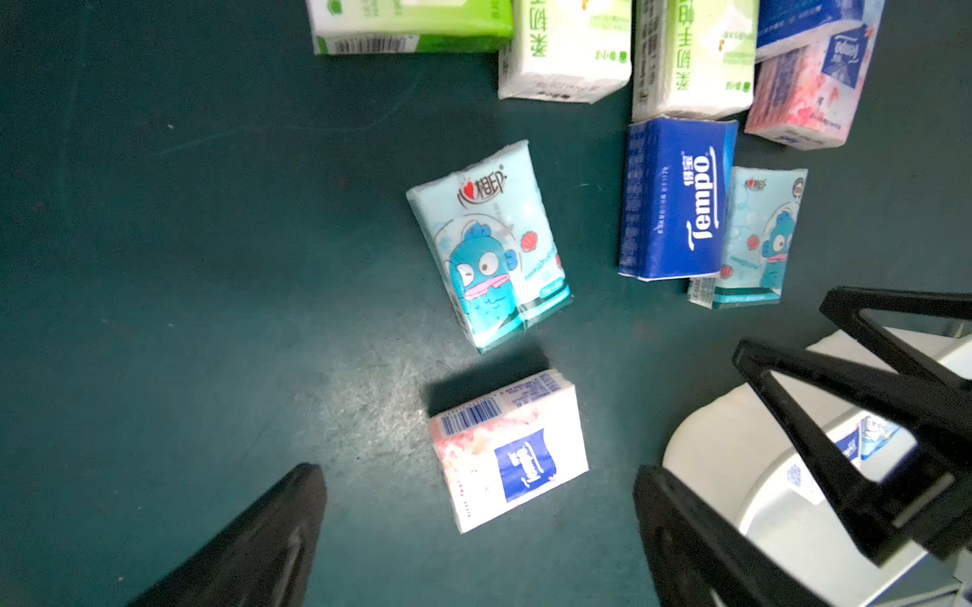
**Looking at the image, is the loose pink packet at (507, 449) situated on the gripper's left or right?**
Right.

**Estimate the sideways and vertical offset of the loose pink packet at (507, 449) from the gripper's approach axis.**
1.2 centimeters right and 4.6 centimeters down.

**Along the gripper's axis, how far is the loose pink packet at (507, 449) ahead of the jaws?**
About 5.1 centimeters.

